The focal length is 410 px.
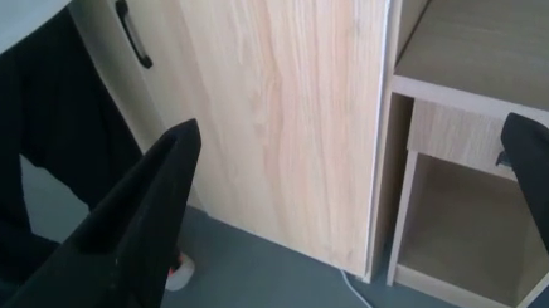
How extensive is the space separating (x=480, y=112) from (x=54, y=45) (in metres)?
0.596

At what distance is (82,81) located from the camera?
687 mm

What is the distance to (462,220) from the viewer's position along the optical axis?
3.141ft

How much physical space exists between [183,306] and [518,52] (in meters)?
0.910

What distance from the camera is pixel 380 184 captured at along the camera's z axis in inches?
26.77

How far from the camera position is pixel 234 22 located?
0.551 m

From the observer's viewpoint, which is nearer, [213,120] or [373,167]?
[373,167]

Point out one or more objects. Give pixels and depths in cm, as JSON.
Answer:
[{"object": "pale wooden counter", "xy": [538, 28], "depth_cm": 51.5}]

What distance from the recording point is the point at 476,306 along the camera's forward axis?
897mm

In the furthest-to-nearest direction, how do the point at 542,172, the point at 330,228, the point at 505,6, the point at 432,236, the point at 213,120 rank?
the point at 432,236 > the point at 330,228 > the point at 213,120 > the point at 505,6 > the point at 542,172

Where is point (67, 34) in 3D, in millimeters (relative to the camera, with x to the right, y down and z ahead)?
(-311, -181, 651)

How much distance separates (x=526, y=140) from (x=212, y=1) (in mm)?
498

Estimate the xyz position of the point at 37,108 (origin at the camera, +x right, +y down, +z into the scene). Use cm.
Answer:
(-34.9, -6.7, 64.2)

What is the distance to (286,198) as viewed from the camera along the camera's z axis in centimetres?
83.6

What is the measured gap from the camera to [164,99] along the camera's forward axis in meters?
0.773

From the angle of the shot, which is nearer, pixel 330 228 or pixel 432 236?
pixel 330 228

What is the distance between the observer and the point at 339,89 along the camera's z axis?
0.555m

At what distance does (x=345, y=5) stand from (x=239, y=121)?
31.2cm
